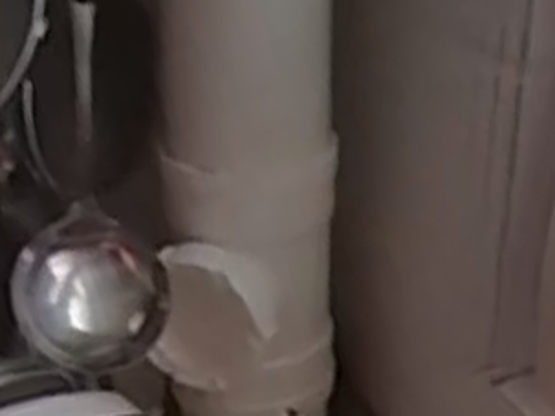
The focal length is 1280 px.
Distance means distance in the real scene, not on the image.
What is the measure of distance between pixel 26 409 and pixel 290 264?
204 mm

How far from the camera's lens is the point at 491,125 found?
2.564 feet

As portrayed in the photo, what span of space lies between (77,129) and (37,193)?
7.3 cm

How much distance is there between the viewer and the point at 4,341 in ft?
2.945

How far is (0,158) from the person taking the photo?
2.924 feet

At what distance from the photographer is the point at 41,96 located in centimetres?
77.3

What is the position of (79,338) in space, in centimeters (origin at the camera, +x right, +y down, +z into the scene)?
(-12.0, 7.9, 78.5)

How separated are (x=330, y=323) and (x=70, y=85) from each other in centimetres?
25.6

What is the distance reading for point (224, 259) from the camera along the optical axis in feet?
2.710

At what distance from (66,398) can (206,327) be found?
0.315ft

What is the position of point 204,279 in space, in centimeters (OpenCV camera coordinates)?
(-4.4, 4.3, 78.1)

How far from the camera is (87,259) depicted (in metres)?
0.807

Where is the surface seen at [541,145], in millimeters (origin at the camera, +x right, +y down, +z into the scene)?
(158, -37, 763)

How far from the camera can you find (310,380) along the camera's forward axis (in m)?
0.917

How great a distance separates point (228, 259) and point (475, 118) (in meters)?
0.181

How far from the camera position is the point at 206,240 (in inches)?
33.90

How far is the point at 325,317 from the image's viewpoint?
90.5 cm

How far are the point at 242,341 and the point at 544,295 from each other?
195 mm
